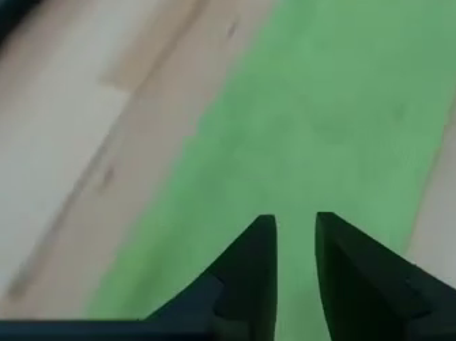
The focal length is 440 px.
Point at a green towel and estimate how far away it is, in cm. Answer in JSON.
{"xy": [316, 140], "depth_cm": 21.1}
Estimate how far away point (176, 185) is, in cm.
20.3
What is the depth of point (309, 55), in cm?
23.8
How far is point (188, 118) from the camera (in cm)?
22.2
